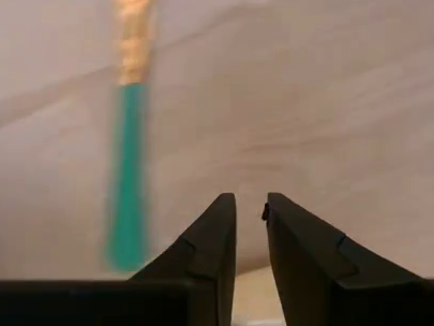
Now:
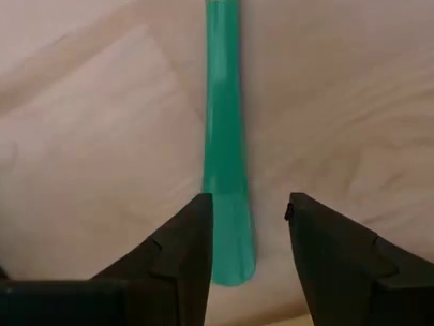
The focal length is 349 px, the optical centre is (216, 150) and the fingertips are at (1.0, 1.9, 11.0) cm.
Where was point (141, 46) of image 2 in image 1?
[71, 108]
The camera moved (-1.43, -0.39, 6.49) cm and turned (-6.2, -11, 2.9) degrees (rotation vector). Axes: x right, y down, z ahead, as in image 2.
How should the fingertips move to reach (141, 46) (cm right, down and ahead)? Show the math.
Match in image 1: (71, 108)
Lens distortion: small
Without the rotation = (71, 108) rotated by (6.2, 11, -2.9) degrees = (140, 78)
Parallax in y = 78 - 46 = 32 px
Pixels from centre = 78 - 150 = -72 px
Depth = (focal length * move down - pixels from centre * move ahead) / parallax = (349 * (-0.39) - (-72) * 6.49) / 32 = (-136.11 - (-467.28)) / 32 = 331.17 / 32 = 10.3 cm
Right of the camera = (x - centre x) * depth / focal length = (141 - 216) * 10.3 / 349 = -2.2 cm
Down from the camera = (y - centre y) * depth / focal length = (46 - 150) * 10.3 / 349 = -3.1 cm
Offset = (right, down, depth) - fingertips = (-2.2, -3.1, 10.3) - (1.0, 1.9, 11.0) = (-3.2, -5.0, -0.7) cm
Between the fingers? no
